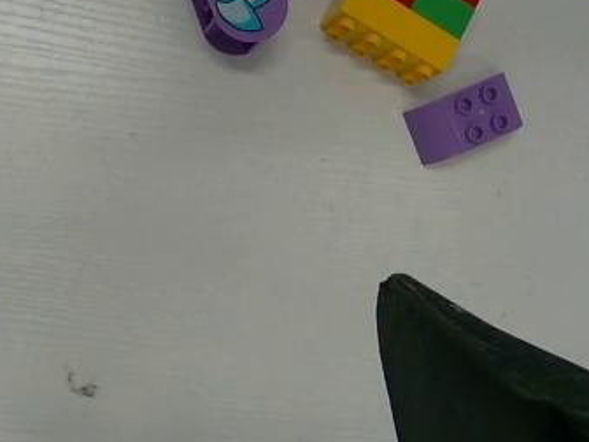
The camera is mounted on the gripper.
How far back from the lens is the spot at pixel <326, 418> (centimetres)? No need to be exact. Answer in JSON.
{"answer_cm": 37}
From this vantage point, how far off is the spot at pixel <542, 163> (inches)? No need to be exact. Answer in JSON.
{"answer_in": 16}
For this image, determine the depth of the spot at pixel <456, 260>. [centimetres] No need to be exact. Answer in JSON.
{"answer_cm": 39}
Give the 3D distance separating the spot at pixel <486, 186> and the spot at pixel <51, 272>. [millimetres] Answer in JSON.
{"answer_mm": 241}
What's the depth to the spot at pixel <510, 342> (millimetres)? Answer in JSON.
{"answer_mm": 107}
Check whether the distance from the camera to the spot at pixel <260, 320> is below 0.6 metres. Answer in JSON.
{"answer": true}
